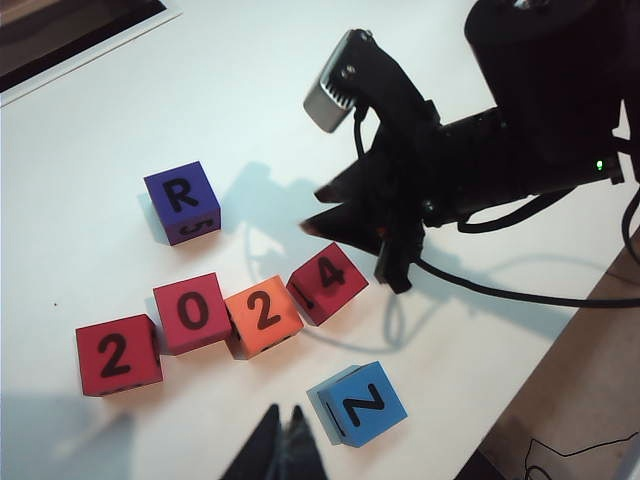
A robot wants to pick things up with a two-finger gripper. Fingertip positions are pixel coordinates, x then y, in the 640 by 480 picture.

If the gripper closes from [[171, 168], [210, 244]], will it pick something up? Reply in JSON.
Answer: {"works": true}

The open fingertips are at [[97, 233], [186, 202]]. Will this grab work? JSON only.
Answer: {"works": false, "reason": "finger_hits_object"}

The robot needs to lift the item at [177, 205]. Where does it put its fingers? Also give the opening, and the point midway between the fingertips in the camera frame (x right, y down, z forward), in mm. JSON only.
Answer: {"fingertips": [[145, 220], [222, 194]], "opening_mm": 73, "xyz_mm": [-135, -32, 427]}

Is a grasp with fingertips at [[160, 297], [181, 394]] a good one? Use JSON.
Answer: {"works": false, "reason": "blocked"}

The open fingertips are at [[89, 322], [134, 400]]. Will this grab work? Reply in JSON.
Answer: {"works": true}

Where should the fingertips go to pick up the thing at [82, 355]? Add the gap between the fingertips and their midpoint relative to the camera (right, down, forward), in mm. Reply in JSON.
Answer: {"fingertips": [[99, 411], [147, 306]], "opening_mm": 87, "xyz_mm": [-167, 95, 373]}

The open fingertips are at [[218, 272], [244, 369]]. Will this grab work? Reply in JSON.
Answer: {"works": true}

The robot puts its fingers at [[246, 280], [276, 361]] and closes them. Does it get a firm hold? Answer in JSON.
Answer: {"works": true}

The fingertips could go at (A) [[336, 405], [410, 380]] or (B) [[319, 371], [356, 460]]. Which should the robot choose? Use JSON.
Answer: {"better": "B", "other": "finger_hits_object"}

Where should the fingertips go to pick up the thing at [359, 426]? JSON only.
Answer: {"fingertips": [[329, 361], [377, 453]]}

